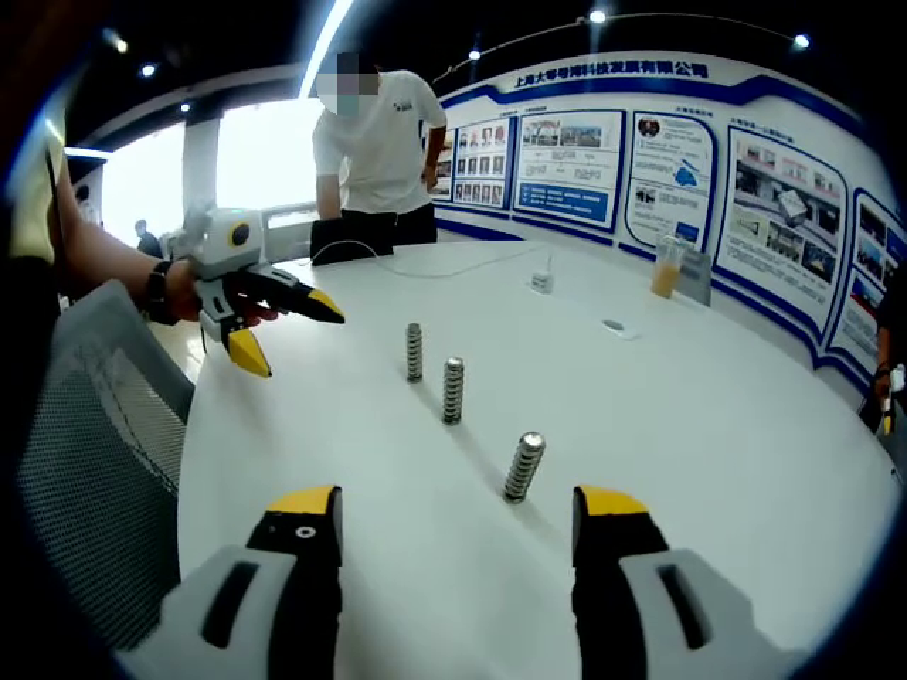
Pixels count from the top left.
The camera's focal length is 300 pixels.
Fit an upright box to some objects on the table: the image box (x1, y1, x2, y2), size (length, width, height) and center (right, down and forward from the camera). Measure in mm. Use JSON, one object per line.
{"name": "metal spring", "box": [503, 432, 546, 504], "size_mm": [14, 9, 58], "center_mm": [41, 81, 166]}

